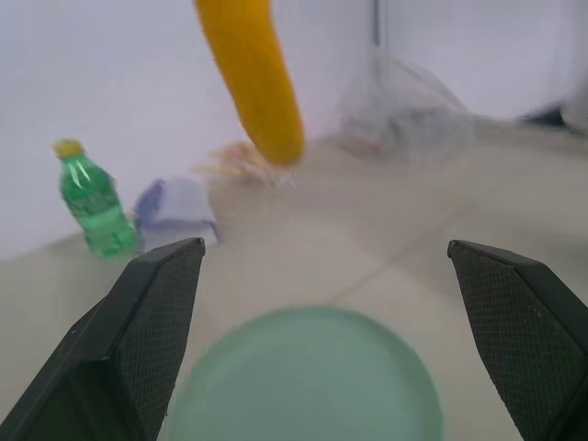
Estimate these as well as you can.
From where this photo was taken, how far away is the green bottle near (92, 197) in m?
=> 0.490 m
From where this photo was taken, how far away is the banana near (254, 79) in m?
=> 0.201 m
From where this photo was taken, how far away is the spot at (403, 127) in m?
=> 0.646 m
